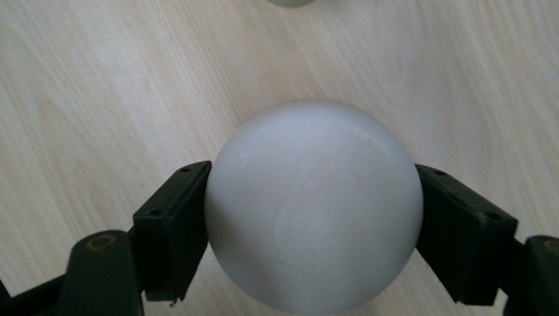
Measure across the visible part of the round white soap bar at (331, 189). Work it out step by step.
Physical size ~ 5.9 cm
Endpoints: (237, 284), (390, 131)
Size in the image = sqrt((390 - 237)**2 + (284 - 131)**2) = 216 px
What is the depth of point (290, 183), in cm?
7.1
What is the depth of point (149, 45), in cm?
14.3
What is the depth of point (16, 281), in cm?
15.6
